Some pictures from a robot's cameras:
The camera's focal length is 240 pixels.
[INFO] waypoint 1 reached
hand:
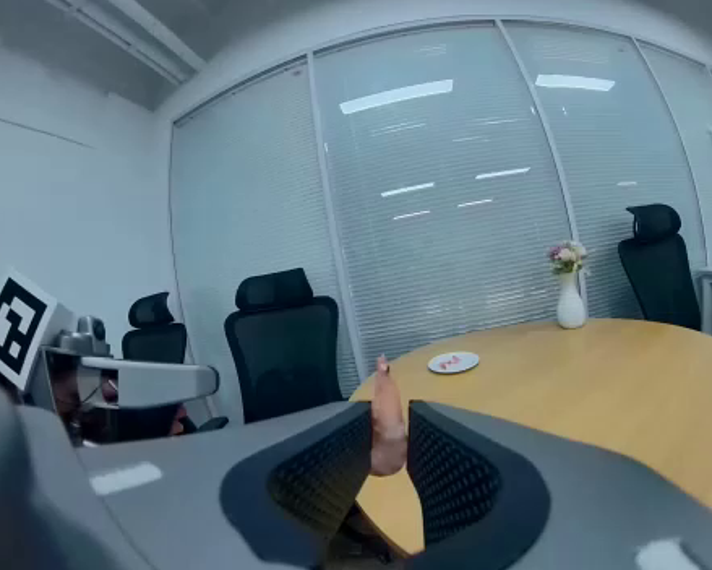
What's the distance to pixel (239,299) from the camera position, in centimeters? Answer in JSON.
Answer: {"estimate_cm": 106.6}
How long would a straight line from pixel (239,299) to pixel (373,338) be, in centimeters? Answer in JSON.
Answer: {"estimate_cm": 63.5}
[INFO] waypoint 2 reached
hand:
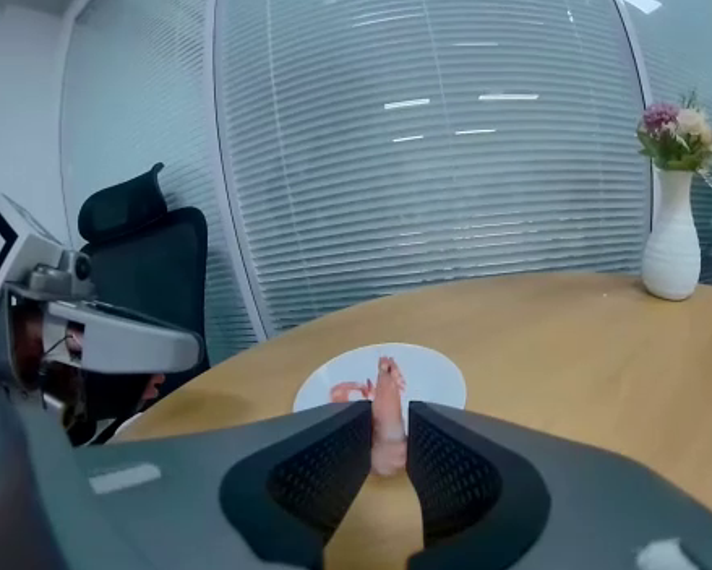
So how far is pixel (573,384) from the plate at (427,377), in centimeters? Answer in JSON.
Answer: {"estimate_cm": 13.7}
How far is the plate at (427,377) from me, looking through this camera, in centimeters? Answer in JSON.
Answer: {"estimate_cm": 21.4}
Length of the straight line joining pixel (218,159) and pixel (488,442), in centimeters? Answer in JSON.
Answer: {"estimate_cm": 71.0}
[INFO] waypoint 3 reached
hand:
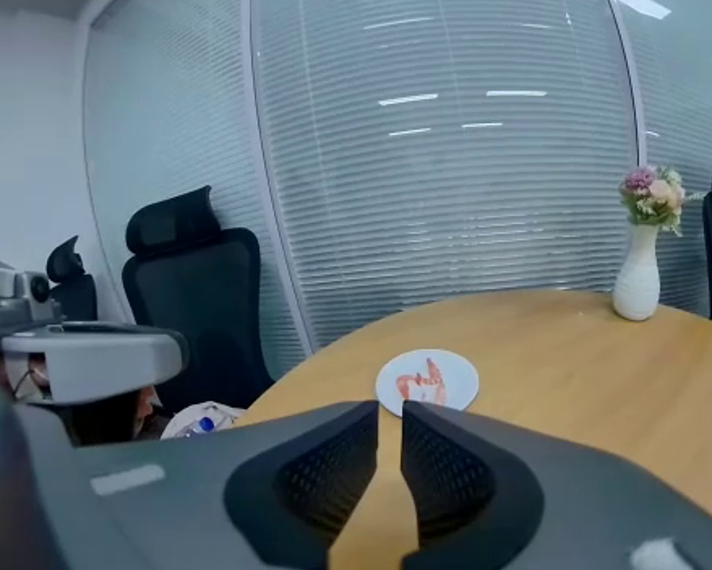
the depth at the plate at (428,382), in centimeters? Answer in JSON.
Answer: {"estimate_cm": 33.7}
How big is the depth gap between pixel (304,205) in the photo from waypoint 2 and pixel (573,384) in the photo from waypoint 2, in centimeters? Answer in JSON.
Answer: {"estimate_cm": 39.3}
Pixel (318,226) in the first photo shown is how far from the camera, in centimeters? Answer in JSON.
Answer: {"estimate_cm": 113.8}
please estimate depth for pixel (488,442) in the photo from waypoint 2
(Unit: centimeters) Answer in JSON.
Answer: {"estimate_cm": 5.7}
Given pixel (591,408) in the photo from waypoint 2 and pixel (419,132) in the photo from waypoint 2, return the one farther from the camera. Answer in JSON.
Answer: {"estimate": "pixel (419,132) in the photo from waypoint 2"}
